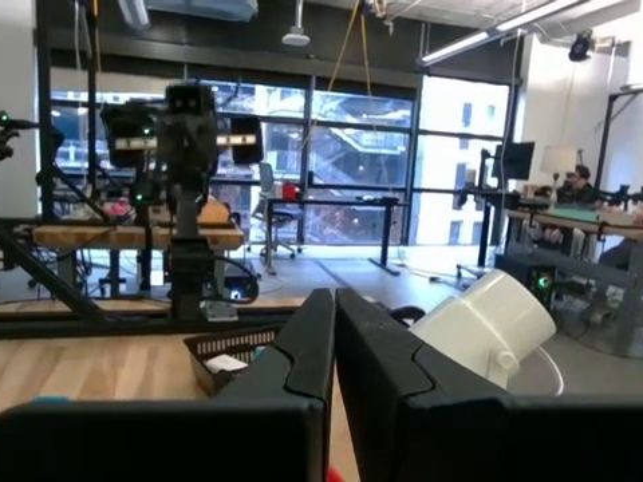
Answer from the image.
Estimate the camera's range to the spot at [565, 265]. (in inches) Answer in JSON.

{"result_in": 126.7}

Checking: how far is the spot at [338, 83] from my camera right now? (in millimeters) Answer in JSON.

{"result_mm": 4558}

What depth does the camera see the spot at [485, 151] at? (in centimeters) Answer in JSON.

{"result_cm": 403.3}

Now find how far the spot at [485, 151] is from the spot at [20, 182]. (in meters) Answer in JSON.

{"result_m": 3.709}

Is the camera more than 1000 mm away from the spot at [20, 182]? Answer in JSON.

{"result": true}

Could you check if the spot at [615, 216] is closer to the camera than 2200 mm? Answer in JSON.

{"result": false}

